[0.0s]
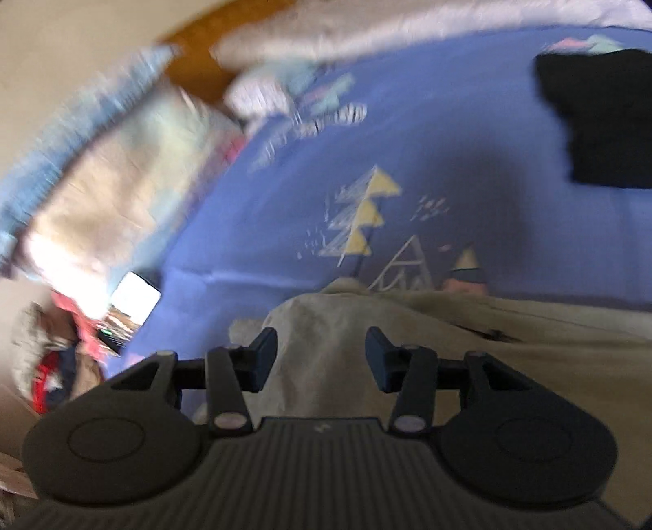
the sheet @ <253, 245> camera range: 0.38 metres
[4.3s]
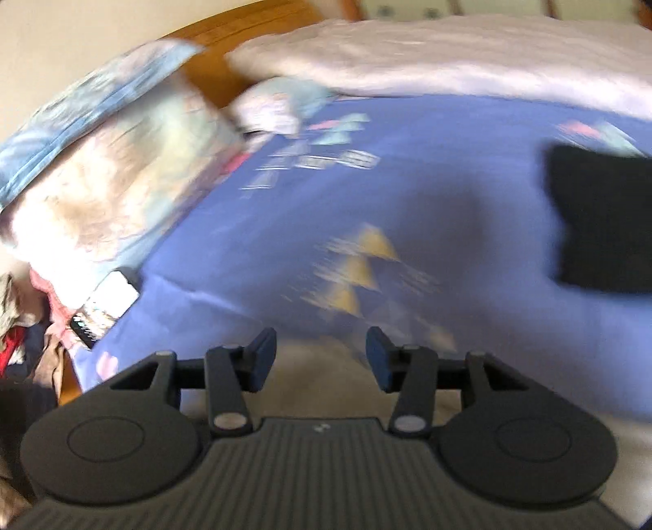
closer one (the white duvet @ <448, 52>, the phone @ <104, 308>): The phone
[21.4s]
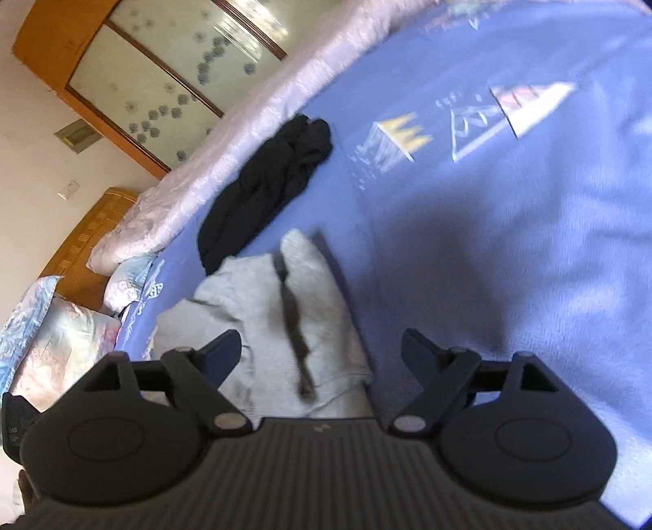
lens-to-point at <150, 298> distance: 0.80 metres
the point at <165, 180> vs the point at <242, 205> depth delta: 1.16 metres
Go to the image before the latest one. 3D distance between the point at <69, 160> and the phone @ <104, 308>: 0.31 metres
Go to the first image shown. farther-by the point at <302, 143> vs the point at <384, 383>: 0.39 metres
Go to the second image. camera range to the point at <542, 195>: 0.30 metres
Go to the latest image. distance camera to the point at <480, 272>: 0.17 metres
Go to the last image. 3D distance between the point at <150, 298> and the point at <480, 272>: 0.88 metres
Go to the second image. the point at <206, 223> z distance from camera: 0.55 metres
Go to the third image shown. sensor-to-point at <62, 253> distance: 1.16 metres
